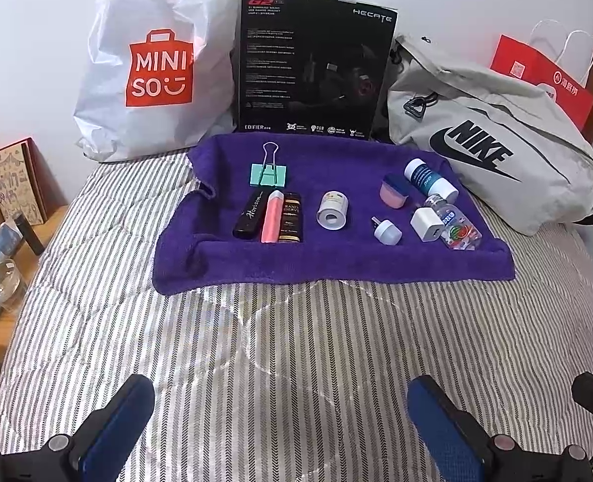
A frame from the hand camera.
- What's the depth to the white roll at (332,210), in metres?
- roughly 0.306m
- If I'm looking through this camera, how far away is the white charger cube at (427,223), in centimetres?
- roughly 31.3cm
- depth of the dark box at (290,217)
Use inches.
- roughly 12.3in
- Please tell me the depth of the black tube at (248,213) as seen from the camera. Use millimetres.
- roughly 311mm
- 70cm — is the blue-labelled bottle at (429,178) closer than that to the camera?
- yes
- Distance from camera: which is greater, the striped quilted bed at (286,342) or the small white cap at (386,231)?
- the small white cap
